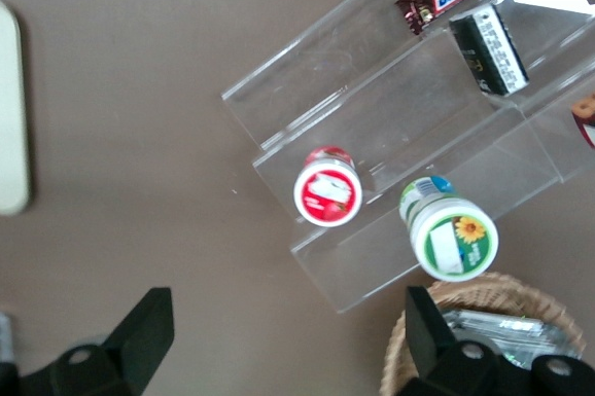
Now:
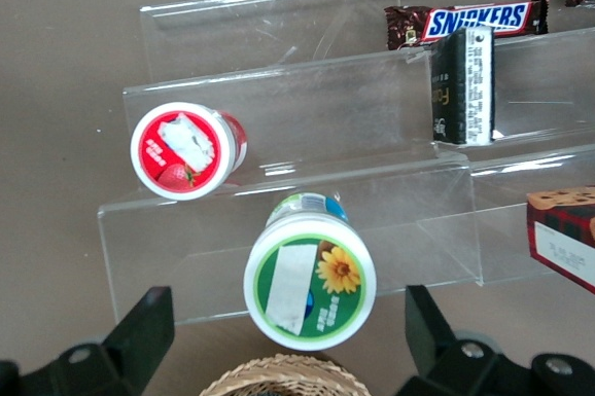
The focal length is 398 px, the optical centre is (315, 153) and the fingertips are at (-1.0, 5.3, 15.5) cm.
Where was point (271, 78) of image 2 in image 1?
[345, 107]
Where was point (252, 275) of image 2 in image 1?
[422, 254]
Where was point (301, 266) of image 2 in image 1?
[447, 236]
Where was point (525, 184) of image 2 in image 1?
[567, 95]
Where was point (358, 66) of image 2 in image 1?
[401, 66]
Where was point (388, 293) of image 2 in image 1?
[499, 215]
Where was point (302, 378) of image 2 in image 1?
[462, 290]
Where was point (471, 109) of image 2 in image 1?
[502, 67]
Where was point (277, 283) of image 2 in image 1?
[438, 252]
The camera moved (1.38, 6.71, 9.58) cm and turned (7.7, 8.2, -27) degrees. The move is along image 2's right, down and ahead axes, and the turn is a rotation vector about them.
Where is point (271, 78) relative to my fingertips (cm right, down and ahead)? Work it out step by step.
In image 1: (345, 107)
Lens distortion: small
Without the rotation = (345, 107) rotated by (-7.7, -8.2, 27) degrees = (295, 164)
Disparity in y = 164 - 78 = 86 px
Pixels from centre = 164 - 153 = 11 px
Depth = (focal length * move down - pixels from centre * move ahead) / disparity = (398 * 6.71 - 11 * 9.58) / 86 = (2670.58 - 105.38) / 86 = 2565.2 / 86 = 29.8 cm
Right of the camera = (x - centre x) * depth / focal length = (271 - 315) * 29.8 / 398 = -3.3 cm
Down from the camera = (y - centre y) * depth / focal length = (78 - 153) * 29.8 / 398 = -5.6 cm
Offset = (right, down, depth) - fingertips = (-3.3, -5.6, 29.8) - (-1.0, 5.3, 15.5) = (-2.3, -10.9, 14.3) cm
Is that point where the fingertips would close? no
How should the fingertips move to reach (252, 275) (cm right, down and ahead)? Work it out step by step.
In image 1: (422, 254)
Lens distortion: small
Without the rotation = (422, 254) rotated by (-7.7, -8.2, 27) degrees = (297, 335)
Disparity in y = 335 - 275 = 60 px
Pixels from centre = 335 - 153 = 182 px
Depth = (focal length * move down - pixels from centre * move ahead) / disparity = (398 * 6.71 - 182 * 9.58) / 60 = (2670.58 - 1743.56) / 60 = 927.02 / 60 = 15.5 cm
Right of the camera = (x - centre x) * depth / focal length = (252 - 315) * 15.5 / 398 = -2.5 cm
Down from the camera = (y - centre y) * depth / focal length = (275 - 153) * 15.5 / 398 = 4.8 cm
Offset = (right, down, depth) - fingertips = (-2.5, 4.8, 15.5) - (-1.0, 5.3, 15.5) = (-1.5, -0.5, 0.0) cm
Is that point where the fingertips would close? yes
